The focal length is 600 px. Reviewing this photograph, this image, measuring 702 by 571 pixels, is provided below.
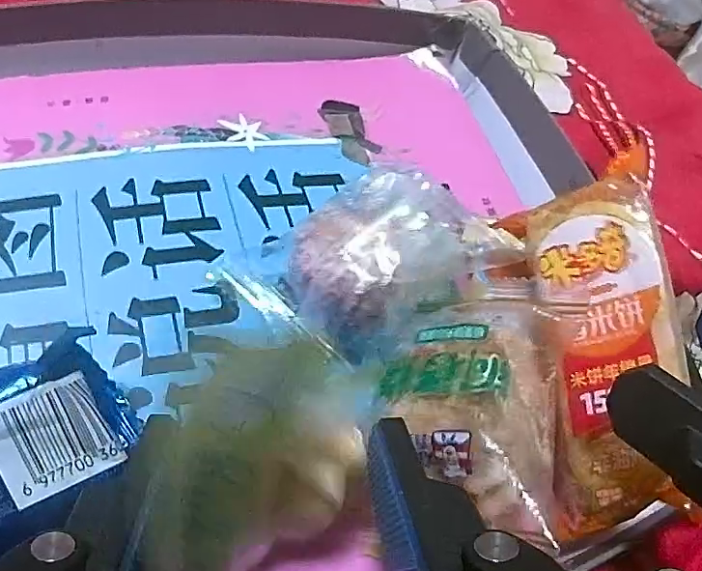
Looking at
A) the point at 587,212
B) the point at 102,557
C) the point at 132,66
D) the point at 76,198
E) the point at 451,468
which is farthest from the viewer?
the point at 132,66

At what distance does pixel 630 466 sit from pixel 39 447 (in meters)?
0.137

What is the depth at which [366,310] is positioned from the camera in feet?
0.505

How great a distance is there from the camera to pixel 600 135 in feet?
0.913

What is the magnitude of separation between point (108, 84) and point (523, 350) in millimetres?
179

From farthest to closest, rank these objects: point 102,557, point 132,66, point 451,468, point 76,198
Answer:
point 132,66 > point 76,198 > point 451,468 > point 102,557

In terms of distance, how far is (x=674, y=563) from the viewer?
15.8 cm

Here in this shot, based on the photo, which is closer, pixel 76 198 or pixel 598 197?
pixel 598 197

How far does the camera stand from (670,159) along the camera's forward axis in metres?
0.273

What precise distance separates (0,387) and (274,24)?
0.191 m

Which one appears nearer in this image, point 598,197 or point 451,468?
point 451,468

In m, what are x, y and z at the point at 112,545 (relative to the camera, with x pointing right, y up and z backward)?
(-0.035, -0.039, -0.078)

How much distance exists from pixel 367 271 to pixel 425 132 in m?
0.109

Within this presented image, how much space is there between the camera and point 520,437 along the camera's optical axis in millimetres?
127

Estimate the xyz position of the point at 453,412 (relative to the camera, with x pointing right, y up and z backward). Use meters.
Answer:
(0.023, -0.028, -0.129)

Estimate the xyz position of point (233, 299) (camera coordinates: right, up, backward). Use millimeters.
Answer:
(-35, -4, -174)

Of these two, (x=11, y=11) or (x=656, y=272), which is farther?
(x=11, y=11)

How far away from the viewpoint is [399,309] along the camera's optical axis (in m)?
0.153

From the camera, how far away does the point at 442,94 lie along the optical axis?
0.255 m

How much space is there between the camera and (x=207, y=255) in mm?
180

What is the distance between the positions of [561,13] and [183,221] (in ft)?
1.115

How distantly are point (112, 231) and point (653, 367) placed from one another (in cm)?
15.6

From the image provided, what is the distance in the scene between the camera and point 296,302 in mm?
170
